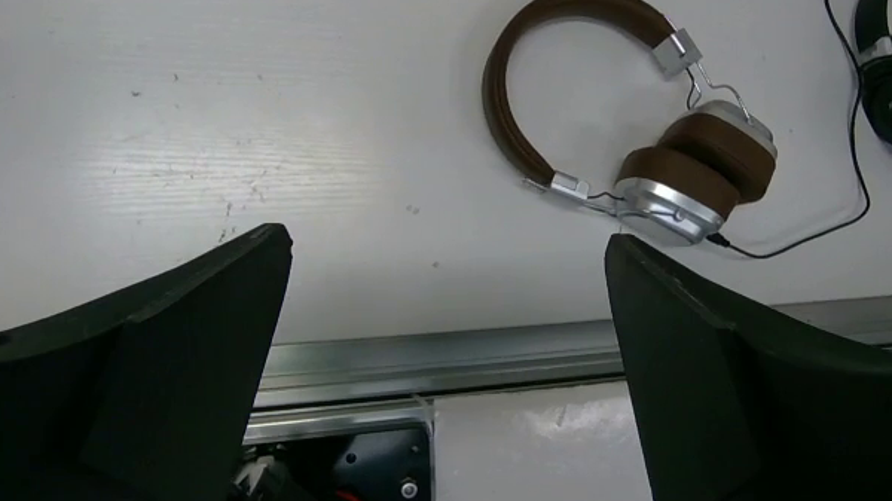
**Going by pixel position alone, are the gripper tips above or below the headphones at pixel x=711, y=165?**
below

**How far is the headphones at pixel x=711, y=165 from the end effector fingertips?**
28.3 centimetres

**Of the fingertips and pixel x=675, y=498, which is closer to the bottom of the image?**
pixel x=675, y=498

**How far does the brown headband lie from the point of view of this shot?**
41.6 centimetres

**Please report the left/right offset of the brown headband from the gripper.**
10.2 centimetres to the right

